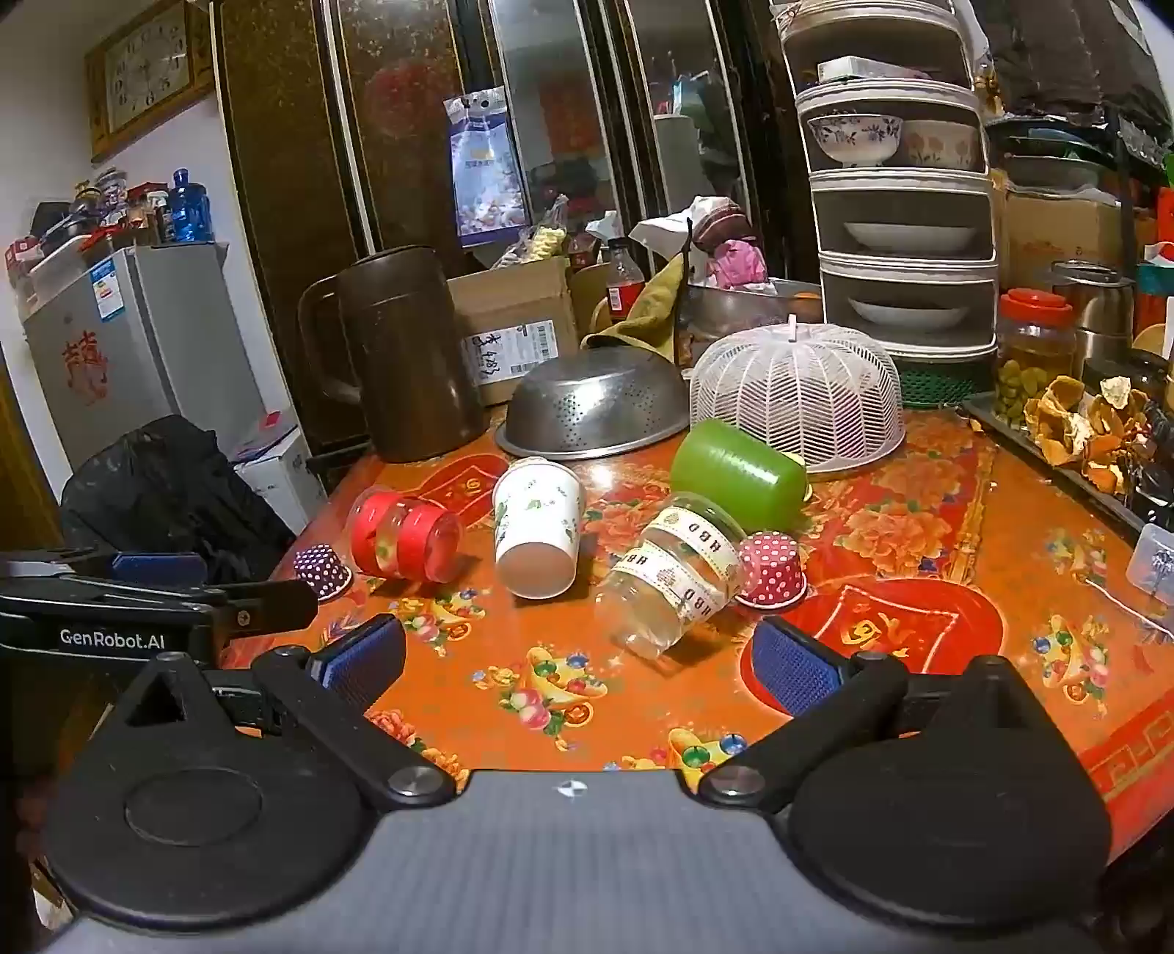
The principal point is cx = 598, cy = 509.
Report the vector from the camera to the brown jug as three numbers in inches, with axes x right, y down, z forward.
[-7.9, -4.7, 25.6]
Locate the steel colander in 3D relative to the camera. Output x, y, z in inches, where the axes are x right, y down, z forward.
[0.7, -3.8, 23.4]
